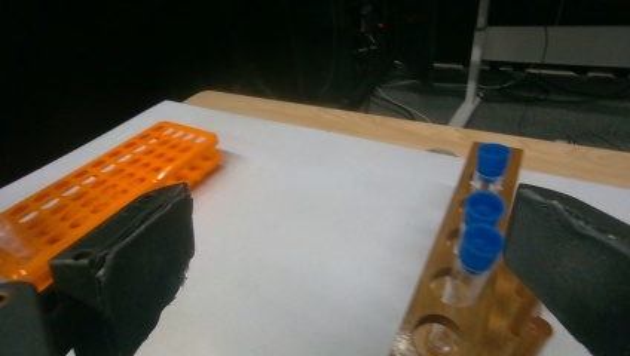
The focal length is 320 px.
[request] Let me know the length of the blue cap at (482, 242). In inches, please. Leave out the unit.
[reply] 0.8
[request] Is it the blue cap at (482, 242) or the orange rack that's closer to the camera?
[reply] blue cap
